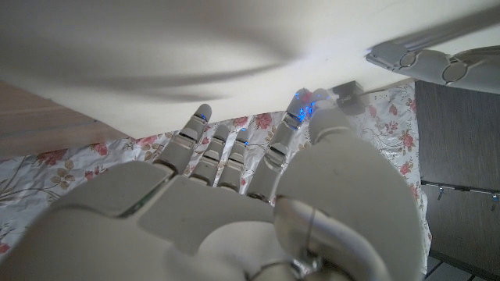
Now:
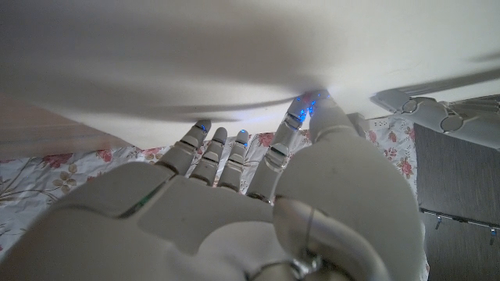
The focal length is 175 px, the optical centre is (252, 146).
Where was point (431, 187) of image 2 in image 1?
[433, 159]
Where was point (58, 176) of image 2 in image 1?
[55, 172]
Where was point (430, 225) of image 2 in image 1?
[433, 196]
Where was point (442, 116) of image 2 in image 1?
[444, 66]
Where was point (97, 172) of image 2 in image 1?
[94, 166]
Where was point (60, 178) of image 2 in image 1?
[58, 175]
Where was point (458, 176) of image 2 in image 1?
[461, 145]
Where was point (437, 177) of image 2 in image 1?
[439, 149]
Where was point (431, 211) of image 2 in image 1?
[433, 183]
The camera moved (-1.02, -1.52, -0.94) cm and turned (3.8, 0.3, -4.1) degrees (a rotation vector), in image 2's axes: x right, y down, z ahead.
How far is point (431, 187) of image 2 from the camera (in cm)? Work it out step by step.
Match in image 1: (433, 159)
Lens distortion: small
Corrected for the turn = (433, 159) rotated by (-3.8, -0.3, 4.1) degrees = (431, 184)
Disparity in y = 184 − 187 = -3 px, too small to triangulate
Depth by eye ≈ 181.8 cm
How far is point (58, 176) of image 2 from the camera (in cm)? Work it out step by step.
Match in image 1: (55, 172)
Lens distortion: small
Corrected for the turn = (55, 172) rotated by (-3.8, -0.3, 4.1) degrees = (49, 170)
Disparity in x = 49 − 58 = -9 px, too small to triangulate
Depth by eye ≈ 45.2 cm
